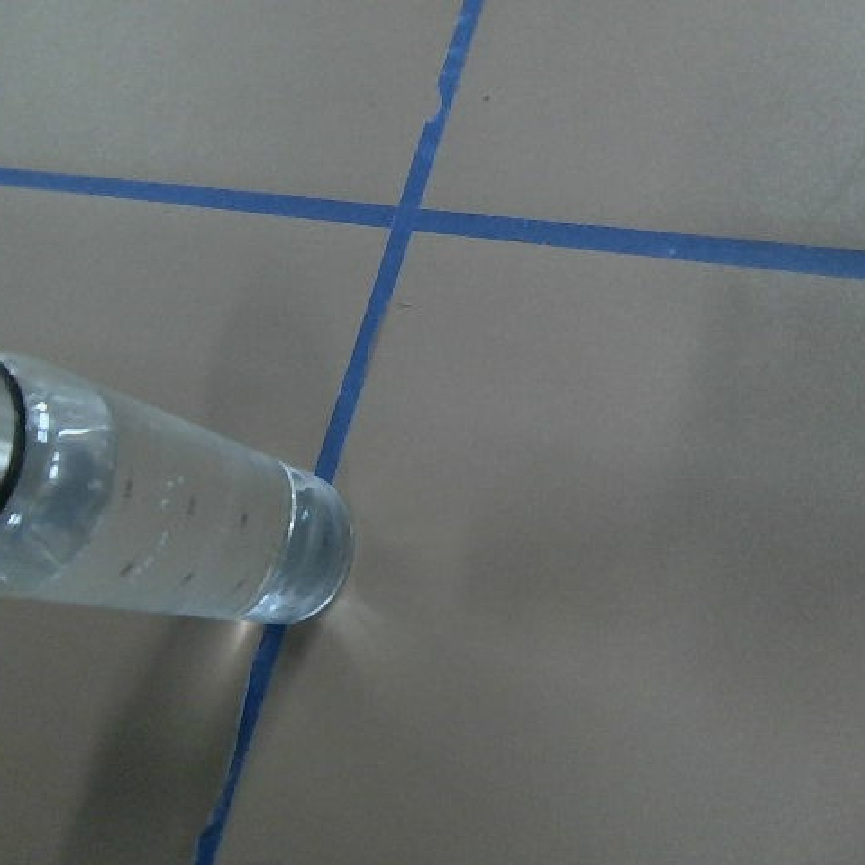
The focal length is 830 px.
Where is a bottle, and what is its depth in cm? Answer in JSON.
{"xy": [42, 485], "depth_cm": 19.6}
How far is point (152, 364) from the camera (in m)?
0.379
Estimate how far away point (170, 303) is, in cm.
38.5
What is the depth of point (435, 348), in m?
0.331
